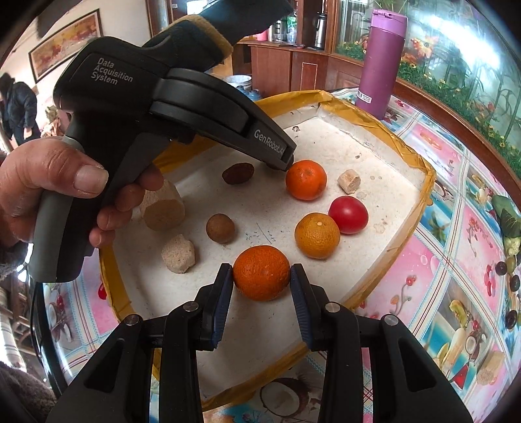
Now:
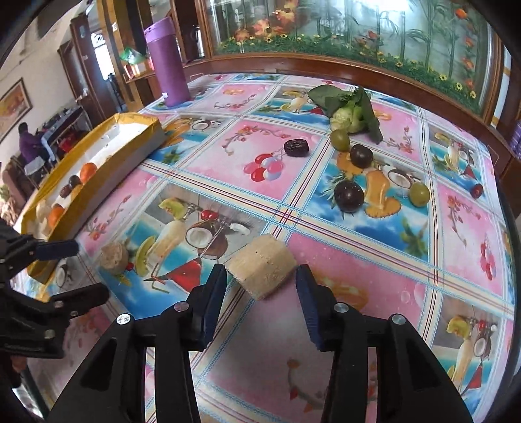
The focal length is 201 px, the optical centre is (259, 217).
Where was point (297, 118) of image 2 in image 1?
[490, 222]
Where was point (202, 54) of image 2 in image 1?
[318, 45]
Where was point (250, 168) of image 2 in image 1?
[486, 280]
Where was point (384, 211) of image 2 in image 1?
out of view
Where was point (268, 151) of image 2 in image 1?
[489, 263]
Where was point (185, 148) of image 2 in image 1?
[443, 222]
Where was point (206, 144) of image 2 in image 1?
[456, 227]
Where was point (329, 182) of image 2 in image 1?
[504, 303]
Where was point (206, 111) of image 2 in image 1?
hidden
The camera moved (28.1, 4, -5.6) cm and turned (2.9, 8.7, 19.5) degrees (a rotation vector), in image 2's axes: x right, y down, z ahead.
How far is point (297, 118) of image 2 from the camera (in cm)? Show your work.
Same point in image 1: (490, 222)
Lens distortion: too large to triangulate
Estimated depth ≈ 26.9 cm
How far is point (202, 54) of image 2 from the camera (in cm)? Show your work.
Same point in image 1: (318, 45)
Lens distortion: too large to triangulate
Estimated depth ≈ 109.9 cm
